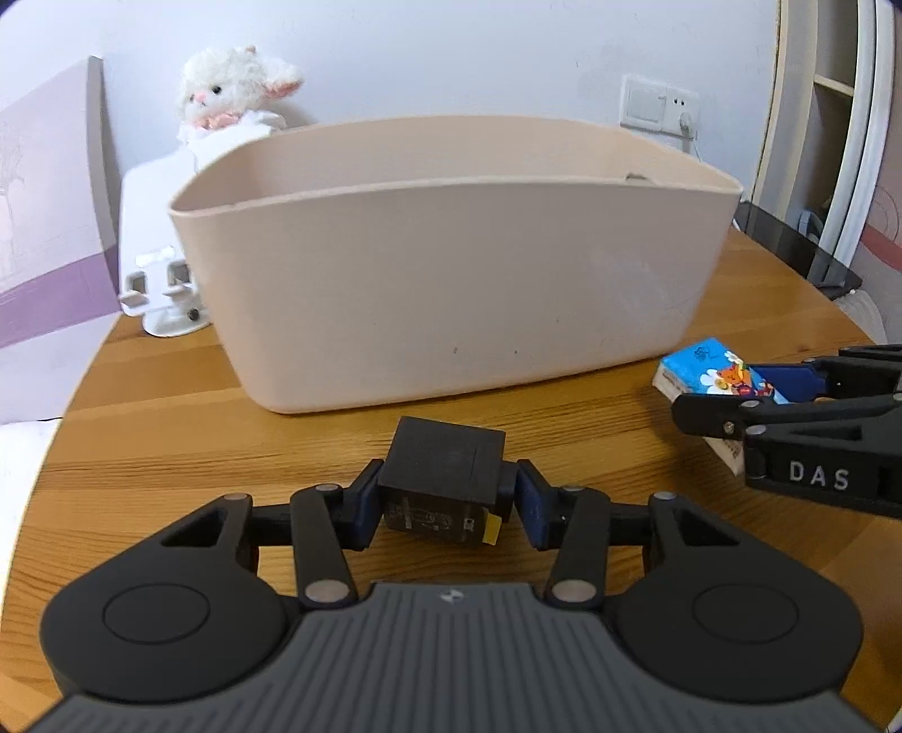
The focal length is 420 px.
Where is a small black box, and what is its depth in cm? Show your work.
Position in the image: (446, 484)
Opposite edges: (380, 471), (512, 492)
Apparent span = √((512 - 380)² + (492 - 471)²) = 134 px
Real span ≈ 4.4 cm
Depth = focal length × real span / apparent span = 420 × 4.4 / 134 = 13.8 cm
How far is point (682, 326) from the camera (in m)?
0.226
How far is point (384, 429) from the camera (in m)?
0.207
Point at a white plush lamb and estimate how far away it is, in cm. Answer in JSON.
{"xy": [226, 87], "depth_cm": 34.1}
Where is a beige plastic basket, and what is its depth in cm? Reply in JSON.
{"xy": [380, 260], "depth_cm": 14.8}
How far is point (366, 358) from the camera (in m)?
0.183
